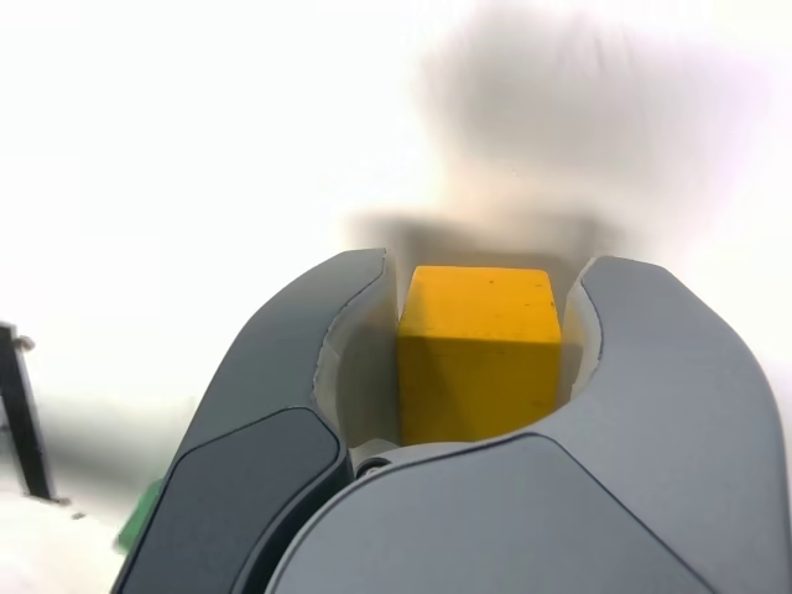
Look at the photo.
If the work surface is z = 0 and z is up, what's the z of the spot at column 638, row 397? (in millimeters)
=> 107 mm
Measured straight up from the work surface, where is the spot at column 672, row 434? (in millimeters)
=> 114 mm
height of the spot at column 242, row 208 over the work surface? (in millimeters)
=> 0 mm
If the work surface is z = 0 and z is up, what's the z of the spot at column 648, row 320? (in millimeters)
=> 89 mm
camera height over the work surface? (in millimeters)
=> 161 mm
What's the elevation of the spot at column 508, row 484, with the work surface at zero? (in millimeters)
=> 123 mm
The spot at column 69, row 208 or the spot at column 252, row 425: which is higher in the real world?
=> the spot at column 252, row 425
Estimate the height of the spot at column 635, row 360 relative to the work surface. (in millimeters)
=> 99 mm
